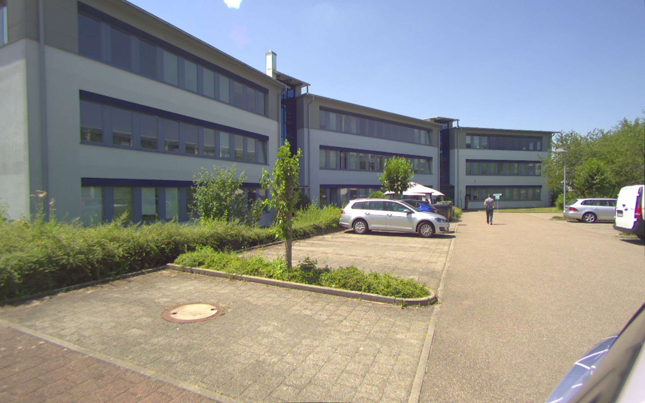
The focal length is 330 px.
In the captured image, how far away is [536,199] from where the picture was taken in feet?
146

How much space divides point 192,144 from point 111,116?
436 centimetres

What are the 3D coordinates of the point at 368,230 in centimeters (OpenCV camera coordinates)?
(227, 142, 1508)

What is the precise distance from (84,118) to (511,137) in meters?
46.0

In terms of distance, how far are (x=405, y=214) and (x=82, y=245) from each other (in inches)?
419

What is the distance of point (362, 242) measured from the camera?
1102 centimetres

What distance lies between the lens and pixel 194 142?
17856 mm

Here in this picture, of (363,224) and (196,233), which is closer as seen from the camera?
(196,233)

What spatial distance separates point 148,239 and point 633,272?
962 centimetres

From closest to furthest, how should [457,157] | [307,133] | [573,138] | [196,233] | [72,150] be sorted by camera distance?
[196,233], [72,150], [307,133], [573,138], [457,157]

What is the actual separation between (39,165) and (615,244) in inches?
746

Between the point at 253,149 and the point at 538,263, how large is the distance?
720 inches

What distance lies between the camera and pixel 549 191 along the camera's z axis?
44890 mm

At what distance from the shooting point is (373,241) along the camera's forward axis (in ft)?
37.6

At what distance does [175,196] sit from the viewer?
16673 mm

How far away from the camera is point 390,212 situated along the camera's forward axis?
1344cm

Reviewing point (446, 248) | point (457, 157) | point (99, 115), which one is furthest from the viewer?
point (457, 157)

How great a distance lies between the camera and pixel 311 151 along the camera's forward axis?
89.9 feet

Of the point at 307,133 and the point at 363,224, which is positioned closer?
the point at 363,224

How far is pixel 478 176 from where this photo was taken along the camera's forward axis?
41.9 metres

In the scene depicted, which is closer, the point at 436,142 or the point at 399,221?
the point at 399,221

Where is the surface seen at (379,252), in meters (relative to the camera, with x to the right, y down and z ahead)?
(1.64, 1.43, 9.01)

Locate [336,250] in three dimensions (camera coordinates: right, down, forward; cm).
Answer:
(51, 142, 938)
